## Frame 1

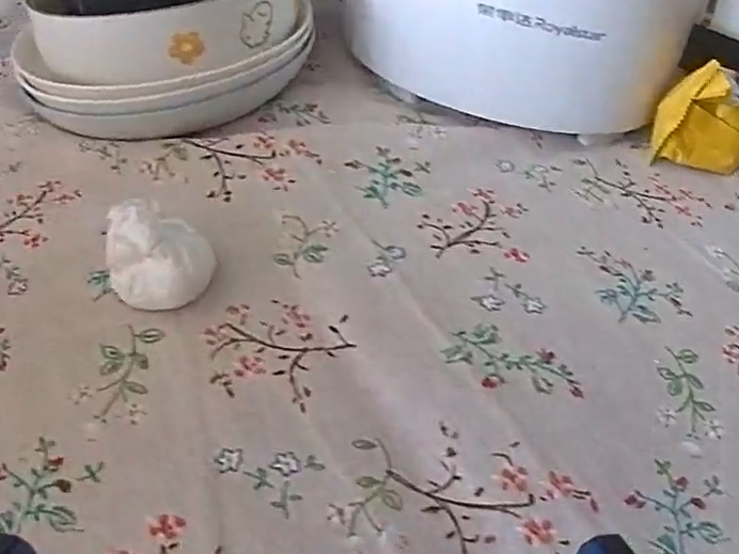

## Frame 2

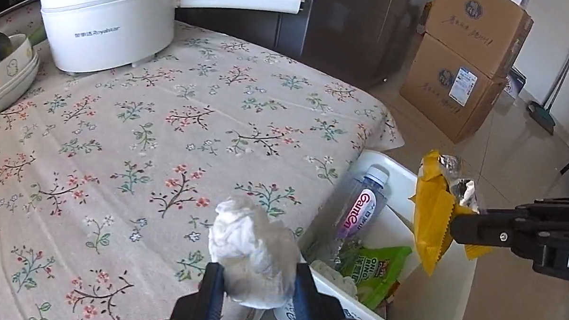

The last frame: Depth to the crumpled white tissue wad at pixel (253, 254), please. Roughly 10.7 centimetres
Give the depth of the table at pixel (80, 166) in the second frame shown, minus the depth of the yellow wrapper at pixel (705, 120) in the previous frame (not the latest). -4.8 centimetres
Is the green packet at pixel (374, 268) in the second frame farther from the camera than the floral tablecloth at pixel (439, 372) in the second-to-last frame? Yes
